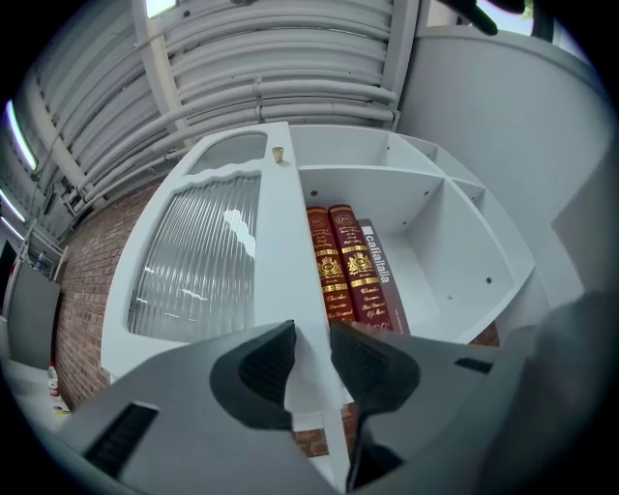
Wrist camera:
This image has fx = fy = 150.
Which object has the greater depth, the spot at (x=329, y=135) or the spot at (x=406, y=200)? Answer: the spot at (x=329, y=135)
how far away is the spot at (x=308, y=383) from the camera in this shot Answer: 0.086 m
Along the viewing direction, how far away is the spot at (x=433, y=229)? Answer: 0.348 m
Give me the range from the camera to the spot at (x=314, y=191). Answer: 0.287 m
